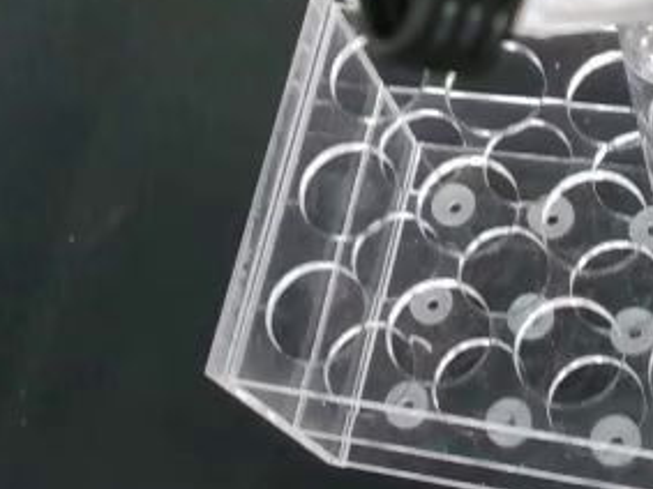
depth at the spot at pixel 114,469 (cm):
33.9
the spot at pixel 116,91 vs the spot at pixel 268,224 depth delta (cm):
11.2
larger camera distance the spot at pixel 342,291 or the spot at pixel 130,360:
spot at pixel 130,360
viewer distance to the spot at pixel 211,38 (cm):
37.4
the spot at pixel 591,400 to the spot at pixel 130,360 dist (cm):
11.4
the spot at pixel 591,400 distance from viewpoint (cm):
30.5
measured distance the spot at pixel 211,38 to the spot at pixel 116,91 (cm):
2.9
